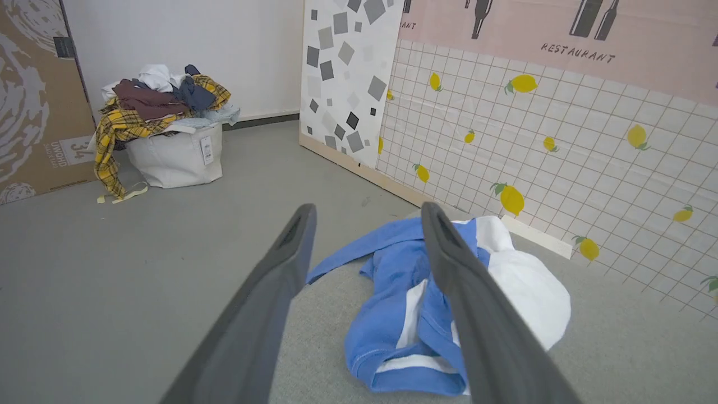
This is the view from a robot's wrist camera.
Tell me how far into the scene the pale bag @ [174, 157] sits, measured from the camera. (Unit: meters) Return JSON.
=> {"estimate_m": 1.092}
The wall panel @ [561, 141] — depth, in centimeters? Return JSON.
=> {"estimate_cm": 80.7}
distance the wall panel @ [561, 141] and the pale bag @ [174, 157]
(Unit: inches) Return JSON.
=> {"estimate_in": 53.8}
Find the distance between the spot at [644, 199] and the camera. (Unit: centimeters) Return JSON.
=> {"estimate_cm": 71.8}
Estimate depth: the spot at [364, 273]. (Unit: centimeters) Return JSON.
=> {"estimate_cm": 36.9}
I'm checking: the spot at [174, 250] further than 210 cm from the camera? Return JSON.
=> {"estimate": false}
